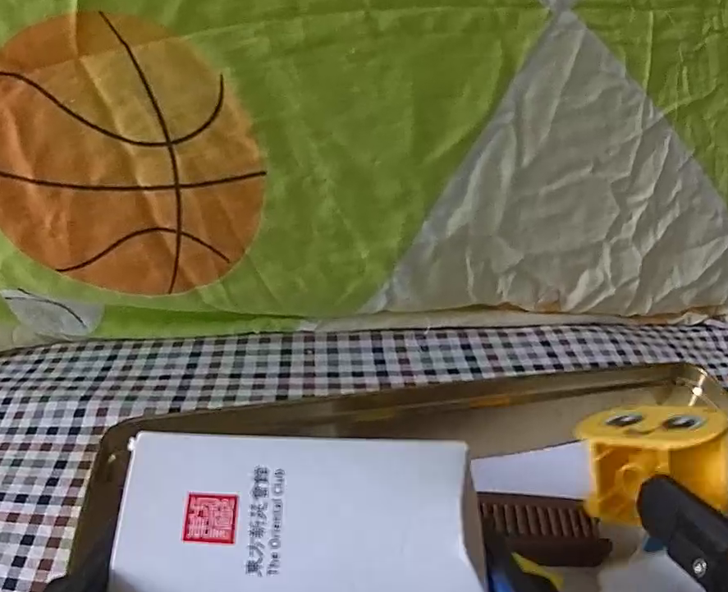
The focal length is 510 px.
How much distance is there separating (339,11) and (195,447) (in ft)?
0.695

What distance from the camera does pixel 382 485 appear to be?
9.8 cm

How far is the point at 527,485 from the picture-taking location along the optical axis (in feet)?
0.680

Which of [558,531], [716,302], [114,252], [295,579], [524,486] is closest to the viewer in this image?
[295,579]

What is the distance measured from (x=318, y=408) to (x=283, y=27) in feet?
0.583

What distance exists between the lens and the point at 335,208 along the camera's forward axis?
264 millimetres

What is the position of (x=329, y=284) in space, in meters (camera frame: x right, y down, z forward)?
(-0.020, -0.007, 0.288)

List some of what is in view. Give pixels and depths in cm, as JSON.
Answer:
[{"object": "block", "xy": [655, 459], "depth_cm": 13.3}, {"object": "white cardboard box", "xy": [306, 525], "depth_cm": 9.0}, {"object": "golden metal tray", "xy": [396, 401], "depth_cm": 19.7}]

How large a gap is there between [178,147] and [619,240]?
0.276 meters

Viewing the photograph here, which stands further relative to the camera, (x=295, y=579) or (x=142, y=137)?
(x=142, y=137)

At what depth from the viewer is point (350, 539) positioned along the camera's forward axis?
0.290 ft

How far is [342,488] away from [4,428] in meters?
0.238

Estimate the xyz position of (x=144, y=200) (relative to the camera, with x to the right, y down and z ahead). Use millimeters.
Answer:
(-109, -52, 235)

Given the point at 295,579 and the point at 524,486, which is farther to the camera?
the point at 524,486

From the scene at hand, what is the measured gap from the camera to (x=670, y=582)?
0.136m

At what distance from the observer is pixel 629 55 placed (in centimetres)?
25.7

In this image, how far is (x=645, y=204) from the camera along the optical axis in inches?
11.93

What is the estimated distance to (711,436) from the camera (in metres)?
0.121
